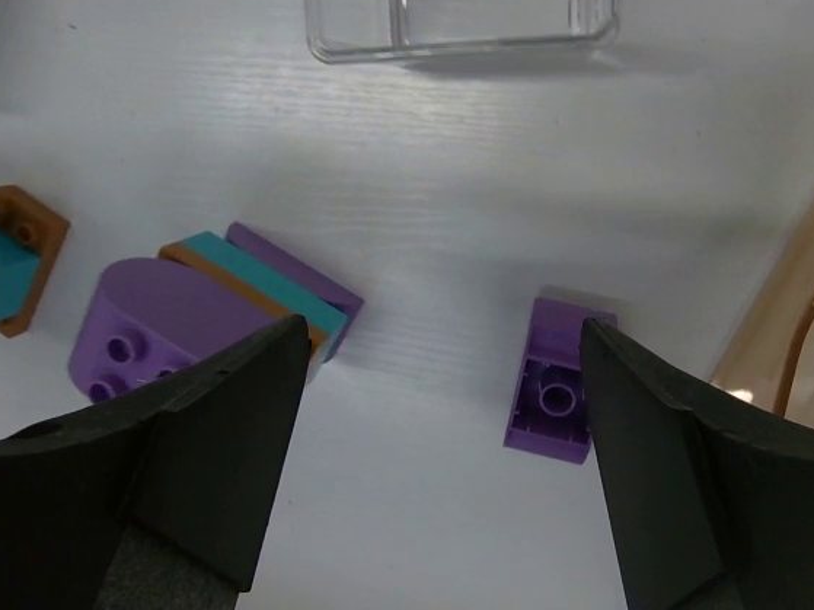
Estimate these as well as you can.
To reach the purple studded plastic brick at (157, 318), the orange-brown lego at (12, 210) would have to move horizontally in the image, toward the right.
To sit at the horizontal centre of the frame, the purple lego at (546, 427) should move left.
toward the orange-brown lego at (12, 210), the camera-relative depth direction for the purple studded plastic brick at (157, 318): farther
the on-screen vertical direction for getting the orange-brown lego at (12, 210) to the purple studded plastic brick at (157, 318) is down
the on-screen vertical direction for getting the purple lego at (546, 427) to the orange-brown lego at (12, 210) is up
